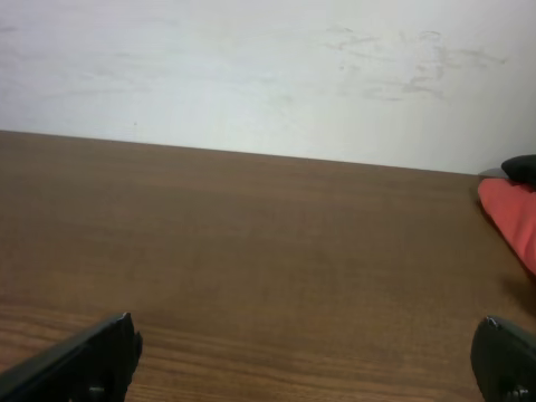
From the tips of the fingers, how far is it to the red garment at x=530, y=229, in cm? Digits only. 43.5
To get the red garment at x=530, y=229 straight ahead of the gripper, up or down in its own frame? down
